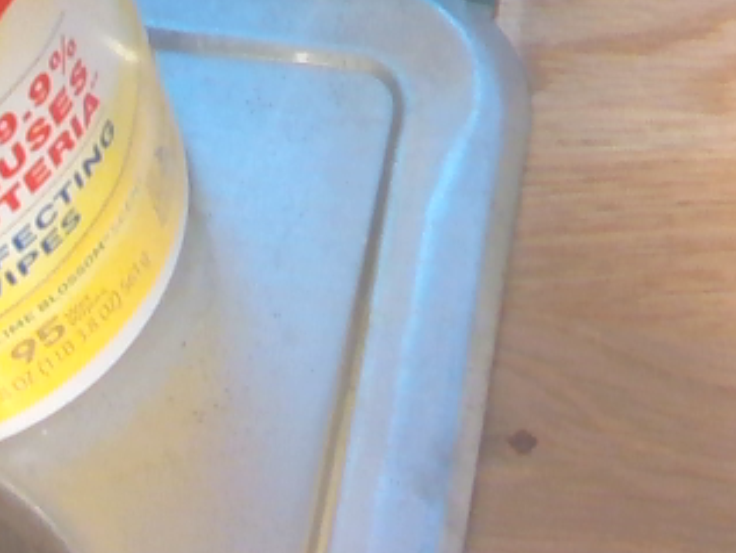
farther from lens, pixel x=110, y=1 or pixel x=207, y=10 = Pixel x=207, y=10.
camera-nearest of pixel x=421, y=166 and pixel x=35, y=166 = Pixel x=35, y=166.
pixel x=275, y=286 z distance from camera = 267 millimeters.
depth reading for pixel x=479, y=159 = 274 millimeters.
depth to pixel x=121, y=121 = 221 millimeters.
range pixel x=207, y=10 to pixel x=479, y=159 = 66 millimeters.
